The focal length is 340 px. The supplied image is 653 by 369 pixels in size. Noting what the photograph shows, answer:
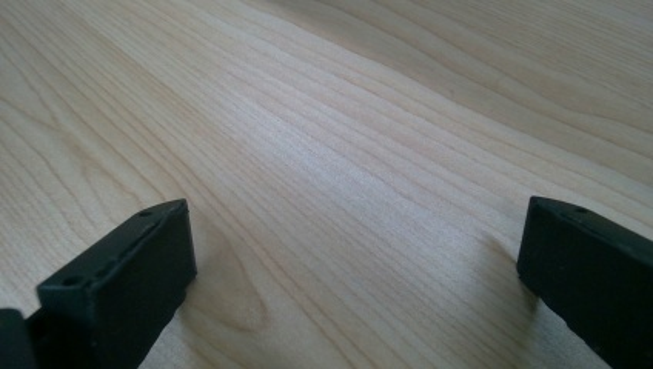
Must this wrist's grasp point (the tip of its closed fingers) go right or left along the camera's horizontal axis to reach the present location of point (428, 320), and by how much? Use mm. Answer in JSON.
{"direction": "right", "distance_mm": 20}

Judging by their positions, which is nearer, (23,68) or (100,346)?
(100,346)

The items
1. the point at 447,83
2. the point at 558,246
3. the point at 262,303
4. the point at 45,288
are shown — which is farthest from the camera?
the point at 447,83

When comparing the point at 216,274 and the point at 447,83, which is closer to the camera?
the point at 216,274

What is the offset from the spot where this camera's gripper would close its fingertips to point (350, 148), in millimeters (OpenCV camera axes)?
(0, -19, 6)

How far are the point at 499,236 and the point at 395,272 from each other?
0.036 m

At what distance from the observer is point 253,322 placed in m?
0.093

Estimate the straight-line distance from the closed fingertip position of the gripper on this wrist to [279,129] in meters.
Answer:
0.038

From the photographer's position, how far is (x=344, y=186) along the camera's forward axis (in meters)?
0.112

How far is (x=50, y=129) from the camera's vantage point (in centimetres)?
12.2

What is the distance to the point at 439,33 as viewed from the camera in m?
0.144

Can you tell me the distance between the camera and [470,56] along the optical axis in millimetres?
138

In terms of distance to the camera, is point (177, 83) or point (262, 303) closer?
point (262, 303)

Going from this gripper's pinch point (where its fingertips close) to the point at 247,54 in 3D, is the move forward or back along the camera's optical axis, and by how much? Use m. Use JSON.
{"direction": "forward", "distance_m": 0.026}

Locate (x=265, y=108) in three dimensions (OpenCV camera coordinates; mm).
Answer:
(-23, -29, 126)

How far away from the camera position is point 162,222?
0.071m

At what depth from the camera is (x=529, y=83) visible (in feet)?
0.431

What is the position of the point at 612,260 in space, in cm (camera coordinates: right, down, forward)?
(5.2, 1.4, 6.1)

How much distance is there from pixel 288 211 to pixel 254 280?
0.024m

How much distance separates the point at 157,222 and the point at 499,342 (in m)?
0.092

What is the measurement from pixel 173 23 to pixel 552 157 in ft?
0.532

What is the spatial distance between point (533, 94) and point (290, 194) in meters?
0.102

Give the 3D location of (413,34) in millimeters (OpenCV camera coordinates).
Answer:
(38, -65, 144)

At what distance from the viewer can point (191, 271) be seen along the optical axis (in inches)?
3.67

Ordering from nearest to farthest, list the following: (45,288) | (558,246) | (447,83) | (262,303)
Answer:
(45,288), (558,246), (262,303), (447,83)

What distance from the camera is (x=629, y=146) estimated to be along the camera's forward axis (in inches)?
4.66

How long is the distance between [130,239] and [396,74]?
11.0 centimetres
